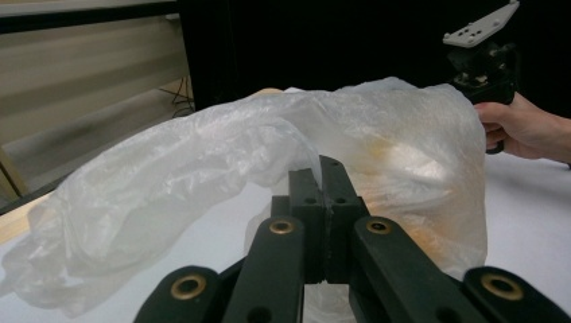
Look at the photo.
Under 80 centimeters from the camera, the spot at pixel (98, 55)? no
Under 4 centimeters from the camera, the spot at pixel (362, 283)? no
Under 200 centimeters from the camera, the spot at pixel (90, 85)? yes
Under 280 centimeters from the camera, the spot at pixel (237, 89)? yes
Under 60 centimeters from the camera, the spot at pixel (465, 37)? yes
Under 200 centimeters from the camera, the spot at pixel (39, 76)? yes
